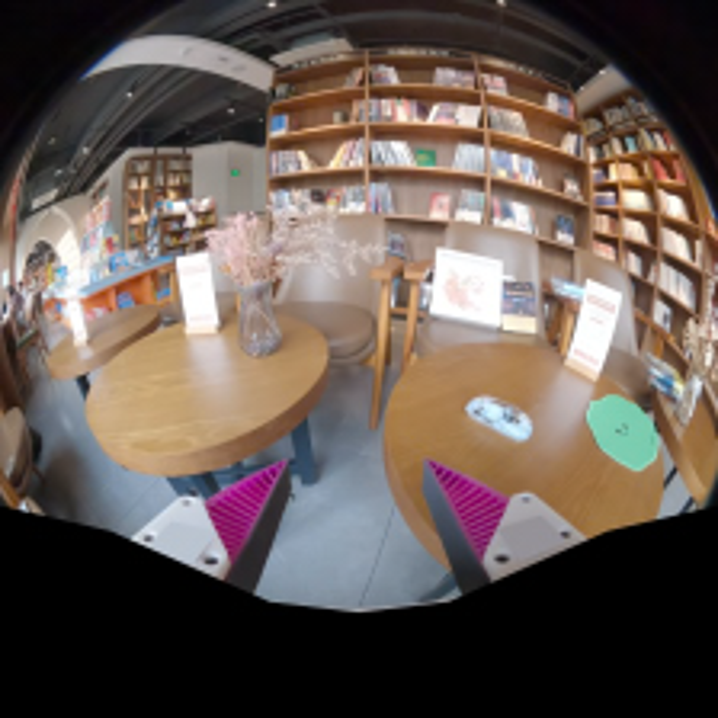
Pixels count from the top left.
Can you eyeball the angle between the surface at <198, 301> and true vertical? approximately 2 degrees
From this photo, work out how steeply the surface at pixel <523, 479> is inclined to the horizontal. approximately 0 degrees
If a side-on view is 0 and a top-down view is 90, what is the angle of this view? approximately 29 degrees
